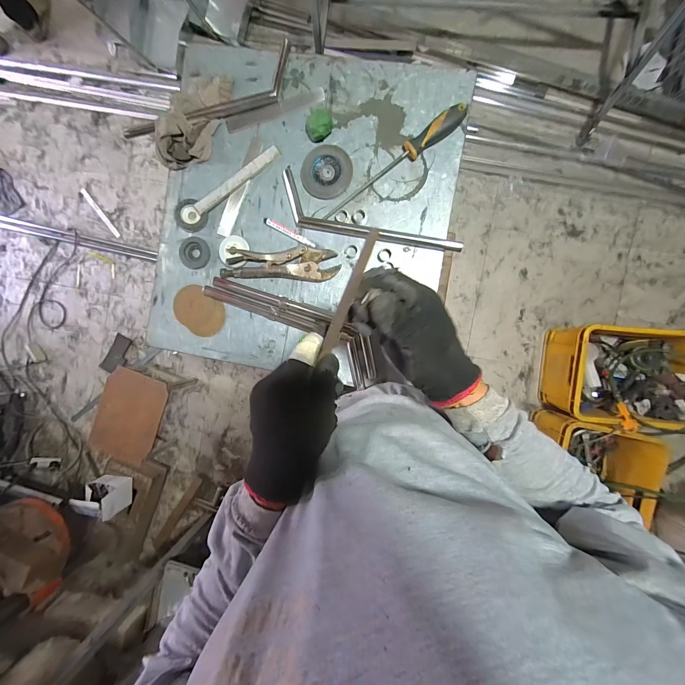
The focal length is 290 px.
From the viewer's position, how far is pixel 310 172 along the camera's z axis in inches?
21.80

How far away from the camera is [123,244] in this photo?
156.0 cm

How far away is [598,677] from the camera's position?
0.134m

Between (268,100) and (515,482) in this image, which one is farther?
(268,100)

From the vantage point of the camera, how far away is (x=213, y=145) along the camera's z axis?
573 mm

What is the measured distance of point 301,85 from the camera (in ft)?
1.826

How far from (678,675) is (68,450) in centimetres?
227.8

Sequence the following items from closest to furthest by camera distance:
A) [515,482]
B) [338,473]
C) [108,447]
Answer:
[338,473], [515,482], [108,447]

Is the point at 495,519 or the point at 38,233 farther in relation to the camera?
the point at 38,233

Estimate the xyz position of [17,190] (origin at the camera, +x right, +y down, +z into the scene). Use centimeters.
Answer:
(-179.2, -84.1, 162.7)

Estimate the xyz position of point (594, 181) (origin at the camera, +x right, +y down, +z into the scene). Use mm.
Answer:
(1123, -717, 1315)

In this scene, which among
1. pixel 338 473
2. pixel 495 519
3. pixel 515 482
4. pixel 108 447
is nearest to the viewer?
pixel 495 519

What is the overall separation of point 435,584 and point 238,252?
1.848 ft

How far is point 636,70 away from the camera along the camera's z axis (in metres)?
1.064

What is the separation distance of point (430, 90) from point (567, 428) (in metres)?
1.223

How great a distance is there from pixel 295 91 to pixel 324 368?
56.7 cm

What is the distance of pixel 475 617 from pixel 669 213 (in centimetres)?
190.7

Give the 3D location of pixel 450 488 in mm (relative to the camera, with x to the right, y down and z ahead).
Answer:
(102, 138, 279)

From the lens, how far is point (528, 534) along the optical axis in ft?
0.696

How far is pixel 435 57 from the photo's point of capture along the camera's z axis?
1.381m

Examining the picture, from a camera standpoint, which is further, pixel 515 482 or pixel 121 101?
pixel 121 101

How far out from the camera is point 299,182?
21.92 inches

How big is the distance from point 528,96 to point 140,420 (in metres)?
2.285
